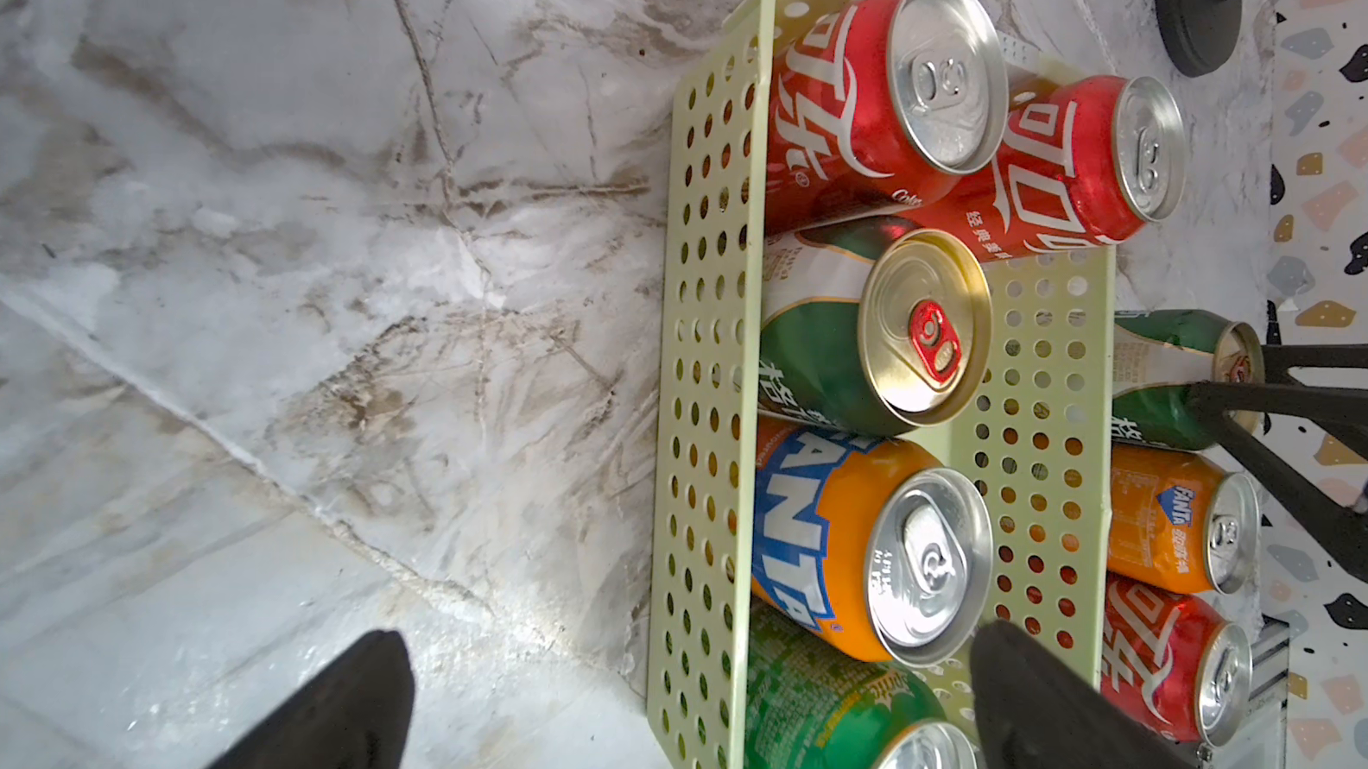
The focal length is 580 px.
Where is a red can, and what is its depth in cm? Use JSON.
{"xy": [1174, 655], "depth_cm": 26.9}
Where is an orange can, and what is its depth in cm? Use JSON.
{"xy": [1185, 507], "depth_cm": 26.8}
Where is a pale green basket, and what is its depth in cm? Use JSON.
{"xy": [1029, 439], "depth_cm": 30.0}
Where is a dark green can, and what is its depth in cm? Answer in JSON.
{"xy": [1174, 345], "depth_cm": 27.3}
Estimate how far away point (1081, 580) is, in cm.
27.9
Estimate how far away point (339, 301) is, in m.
0.20
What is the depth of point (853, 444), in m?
0.18
